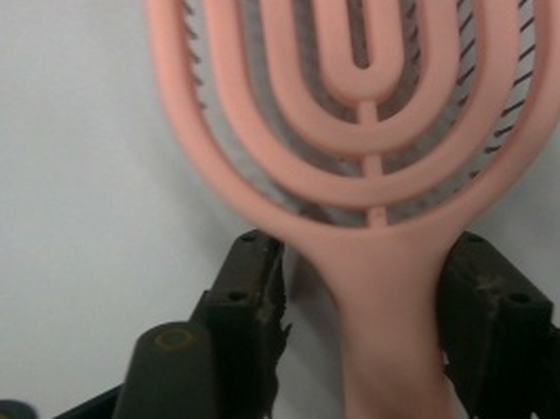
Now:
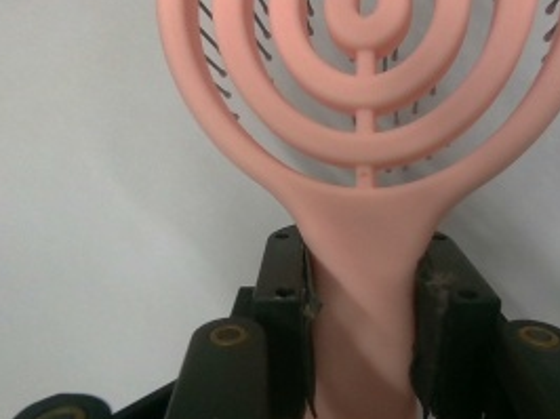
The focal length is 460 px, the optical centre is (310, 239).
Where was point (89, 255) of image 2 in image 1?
out of view
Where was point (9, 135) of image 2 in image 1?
out of view
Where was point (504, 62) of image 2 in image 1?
moved
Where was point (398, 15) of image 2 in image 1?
moved
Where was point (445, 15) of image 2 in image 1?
moved
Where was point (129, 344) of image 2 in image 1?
out of view
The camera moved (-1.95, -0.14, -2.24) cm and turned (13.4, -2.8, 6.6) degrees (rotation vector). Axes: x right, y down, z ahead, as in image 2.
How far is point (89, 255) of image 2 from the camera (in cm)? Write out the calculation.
Match in image 1: out of view, so can't triangulate
Estimated depth ≈ 13.9 cm
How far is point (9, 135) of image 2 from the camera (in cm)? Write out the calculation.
Match in image 1: out of view, so can't triangulate
Estimated depth ≈ 14.7 cm
